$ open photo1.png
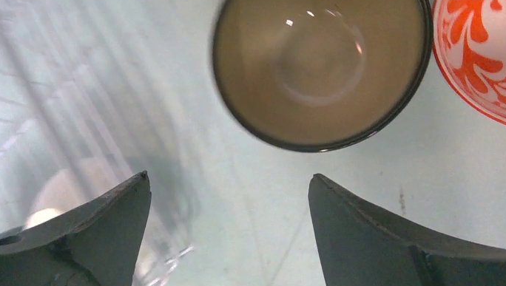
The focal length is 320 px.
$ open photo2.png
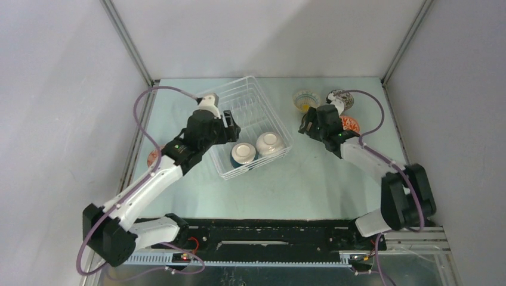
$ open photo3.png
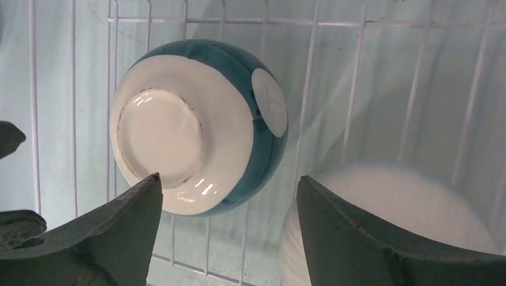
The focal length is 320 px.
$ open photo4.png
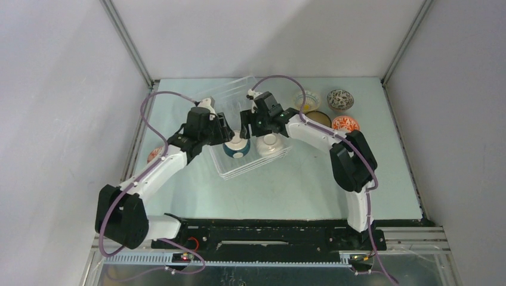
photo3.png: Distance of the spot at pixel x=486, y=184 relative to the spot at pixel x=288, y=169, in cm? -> 12.3
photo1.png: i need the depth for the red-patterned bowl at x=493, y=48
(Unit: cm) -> 20.3
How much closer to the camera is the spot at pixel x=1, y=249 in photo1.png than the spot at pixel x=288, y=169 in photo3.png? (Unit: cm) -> 18.0
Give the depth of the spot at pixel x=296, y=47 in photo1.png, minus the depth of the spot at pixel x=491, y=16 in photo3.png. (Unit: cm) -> 4.6
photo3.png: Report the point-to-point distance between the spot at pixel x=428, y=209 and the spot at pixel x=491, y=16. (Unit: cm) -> 12.3
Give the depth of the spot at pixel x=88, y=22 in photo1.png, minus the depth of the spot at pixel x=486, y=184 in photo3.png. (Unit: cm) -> 11.1
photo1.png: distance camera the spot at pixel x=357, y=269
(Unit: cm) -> 9.5
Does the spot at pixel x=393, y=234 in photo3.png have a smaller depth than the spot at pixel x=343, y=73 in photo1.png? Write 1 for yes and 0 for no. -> 1
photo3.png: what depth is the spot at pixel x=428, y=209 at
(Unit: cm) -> 15.1
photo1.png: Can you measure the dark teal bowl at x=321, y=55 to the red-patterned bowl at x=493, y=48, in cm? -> 10.2
